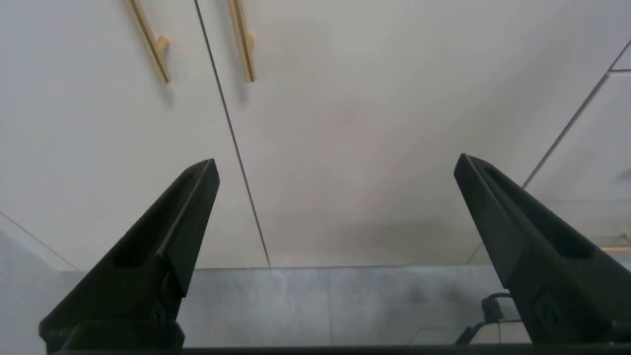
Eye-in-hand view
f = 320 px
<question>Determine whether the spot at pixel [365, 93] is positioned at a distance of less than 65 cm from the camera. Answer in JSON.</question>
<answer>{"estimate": true}</answer>
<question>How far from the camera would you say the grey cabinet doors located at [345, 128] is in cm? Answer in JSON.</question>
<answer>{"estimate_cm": 36.0}</answer>
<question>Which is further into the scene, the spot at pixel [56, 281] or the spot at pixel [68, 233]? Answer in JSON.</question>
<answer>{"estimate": "spot at pixel [56, 281]"}</answer>
